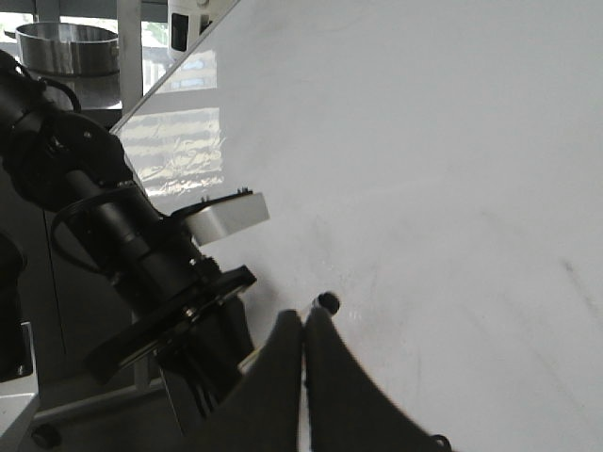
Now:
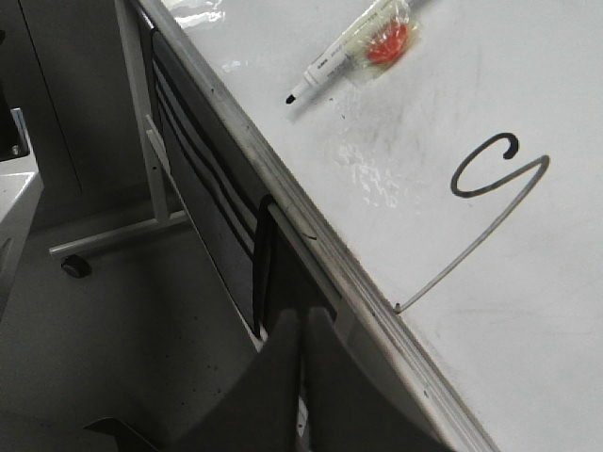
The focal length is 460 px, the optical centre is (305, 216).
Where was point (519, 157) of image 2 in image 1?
out of view
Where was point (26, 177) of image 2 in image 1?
[27, 398]
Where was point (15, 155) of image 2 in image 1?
[19, 375]
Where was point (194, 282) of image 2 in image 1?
out of view
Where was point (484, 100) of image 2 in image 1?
[424, 398]
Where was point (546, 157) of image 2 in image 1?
out of view
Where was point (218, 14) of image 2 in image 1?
hidden
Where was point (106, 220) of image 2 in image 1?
[85, 384]
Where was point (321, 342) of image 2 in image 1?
on the gripper
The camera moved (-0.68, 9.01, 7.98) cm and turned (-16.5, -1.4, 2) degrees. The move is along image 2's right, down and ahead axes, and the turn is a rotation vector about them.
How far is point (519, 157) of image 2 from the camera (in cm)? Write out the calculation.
Match in image 1: out of view, so can't triangulate
Depth by eye: about 23.6 cm
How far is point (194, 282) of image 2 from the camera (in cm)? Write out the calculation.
Match in image 1: out of view, so can't triangulate
Depth by eye: about 125.2 cm
